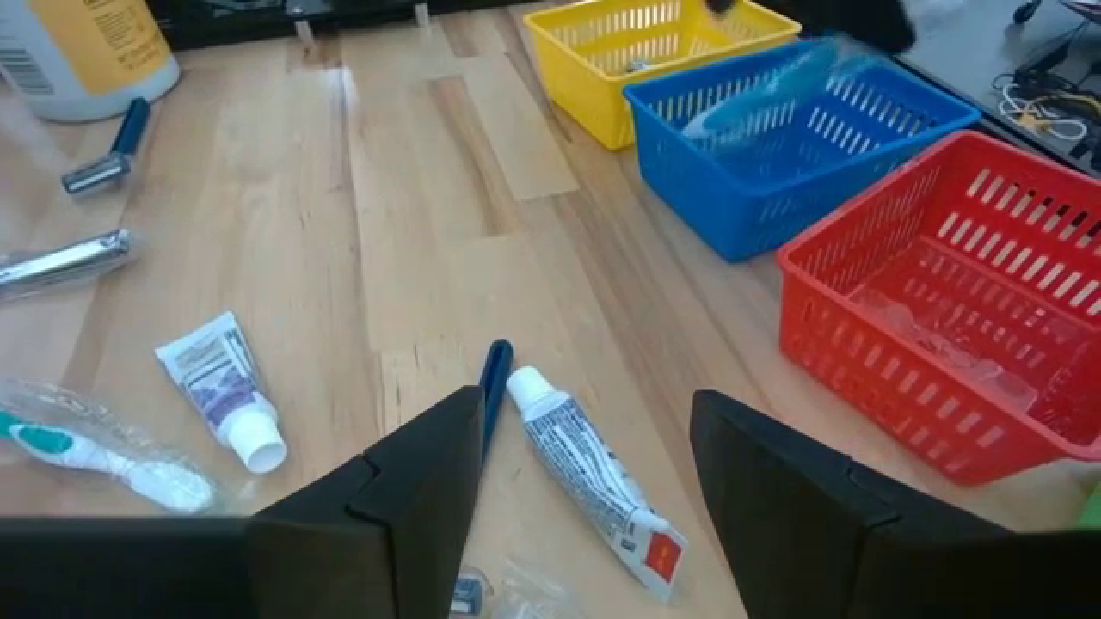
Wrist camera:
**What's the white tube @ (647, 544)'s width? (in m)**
The true width of the white tube @ (647, 544) is 0.020 m.

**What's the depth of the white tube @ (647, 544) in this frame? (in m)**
Along the camera's viewing axis, the white tube @ (647, 544) is 0.179 m out.

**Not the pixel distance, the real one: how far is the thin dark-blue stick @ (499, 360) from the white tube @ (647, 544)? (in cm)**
The 3D distance between the thin dark-blue stick @ (499, 360) and the white tube @ (647, 544) comes to 10.3 cm.

